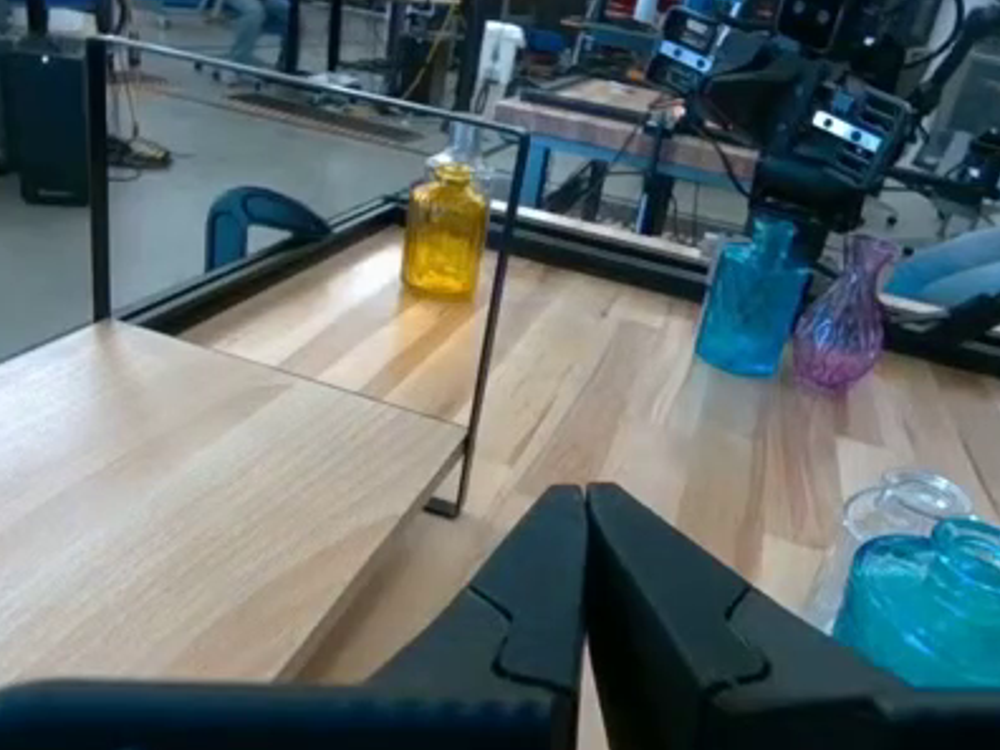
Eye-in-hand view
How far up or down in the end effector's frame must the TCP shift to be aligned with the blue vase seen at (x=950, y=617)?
The gripper should go 0.09 metres down.
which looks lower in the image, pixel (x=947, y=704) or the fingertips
Pixel (x=947, y=704) is lower in the image.
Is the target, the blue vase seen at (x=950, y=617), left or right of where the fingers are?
Right!
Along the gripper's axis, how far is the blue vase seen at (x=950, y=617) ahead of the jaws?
0.11 metres from the fingertips.
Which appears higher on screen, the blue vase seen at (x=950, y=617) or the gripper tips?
The gripper tips are higher in the image.
